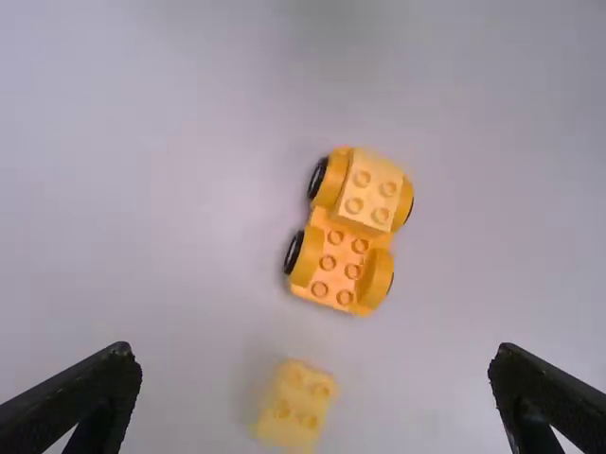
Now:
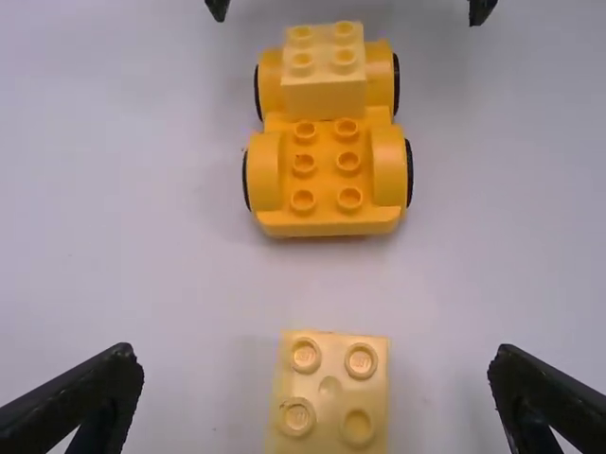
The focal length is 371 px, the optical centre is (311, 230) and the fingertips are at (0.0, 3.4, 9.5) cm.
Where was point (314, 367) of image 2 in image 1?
[298, 388]
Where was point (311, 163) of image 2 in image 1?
[333, 263]
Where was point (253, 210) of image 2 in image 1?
[289, 279]
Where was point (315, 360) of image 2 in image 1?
[299, 385]
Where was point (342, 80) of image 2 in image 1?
[374, 227]
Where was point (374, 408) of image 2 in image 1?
[319, 415]
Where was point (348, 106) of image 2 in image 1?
[370, 233]
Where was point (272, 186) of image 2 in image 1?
[308, 274]
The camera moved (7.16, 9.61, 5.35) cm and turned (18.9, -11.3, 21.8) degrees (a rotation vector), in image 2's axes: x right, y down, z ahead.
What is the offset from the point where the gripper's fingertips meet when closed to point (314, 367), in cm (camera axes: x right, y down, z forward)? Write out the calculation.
Match in image 1: (298, 388)
Lens distortion: small
Without the rotation = (298, 388) rotated by (-18.9, 11.3, -21.8) degrees = (481, 545)
Disparity in y = 545 - 367 = 178 px
Pixels from centre = 545 - 230 = 315 px
Depth = (focal length · move down - pixels from centre · move ahead) / disparity = (371 · 9.61 - 315 · 5.35) / 178 = (3565.31 - 1685.25) / 178 = 1880.06 / 178 = 10.6 cm
Right of the camera = (x - centre x) · depth / focal length = (314 - 311) · 10.6 / 371 = 0.1 cm
Down from the camera = (y - centre y) · depth / focal length = (367 - 230) · 10.6 / 371 = 3.9 cm
Offset = (right, down, depth) - fingertips = (0.1, 3.9, 10.6) - (0.0, 3.4, 9.5) = (0.1, 0.5, 1.1) cm
Is that point where the fingertips would close? maybe
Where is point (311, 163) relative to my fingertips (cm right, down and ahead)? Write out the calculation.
Match in image 1: (333, 263)
Lens distortion: small
Without the rotation = (333, 263) rotated by (-18.9, 11.3, -21.8) degrees = (450, 369)
Disparity in y = 369 - 163 = 206 px
Pixels from centre = 369 - 230 = 139 px
Depth = (focal length · move down - pixels from centre · move ahead) / disparity = (371 · 9.61 - 139 · 5.35) / 206 = (3565.31 - 743.65) / 206 = 2821.66 / 206 = 13.7 cm
Right of the camera = (x - centre x) · depth / focal length = (311 - 311) · 13.7 / 371 = 0.0 cm
Down from the camera = (y - centre y) · depth / focal length = (163 - 230) · 13.7 / 371 = -2.5 cm
Offset = (right, down, depth) - fingertips = (0.0, -2.5, 13.7) - (0.0, 3.4, 9.5) = (0.0, -5.9, 4.2) cm
Is that point where the fingertips would close? no
